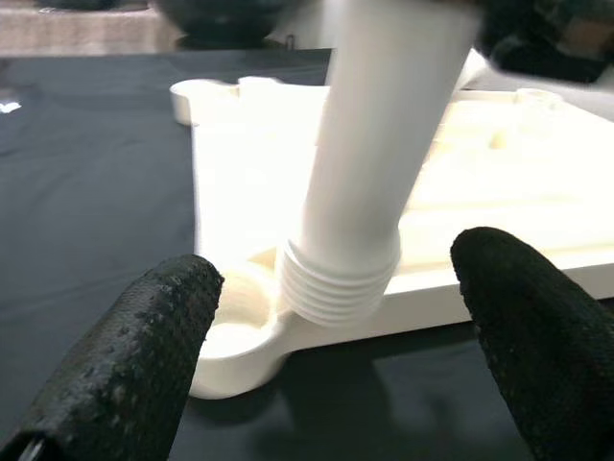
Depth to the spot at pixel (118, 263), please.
~259 mm

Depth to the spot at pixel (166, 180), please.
~344 mm

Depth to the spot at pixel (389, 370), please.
~211 mm

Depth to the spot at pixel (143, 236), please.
~282 mm

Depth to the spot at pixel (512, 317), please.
~76 mm

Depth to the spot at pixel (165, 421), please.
~68 mm

